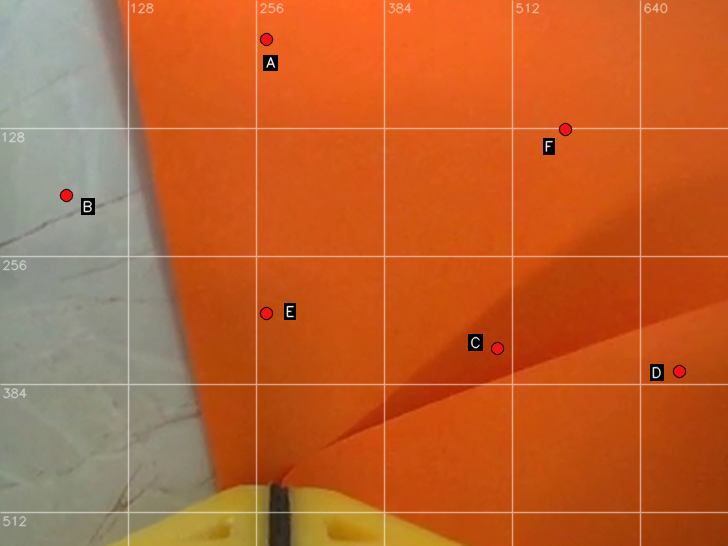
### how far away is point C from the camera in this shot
11.4 cm

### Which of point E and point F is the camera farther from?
Point F

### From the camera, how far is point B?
8.2 cm

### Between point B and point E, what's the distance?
2.7 cm

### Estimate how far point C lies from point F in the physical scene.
3.3 cm

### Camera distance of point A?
9.2 cm

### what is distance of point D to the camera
13.4 cm

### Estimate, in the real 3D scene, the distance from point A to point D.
8.6 cm

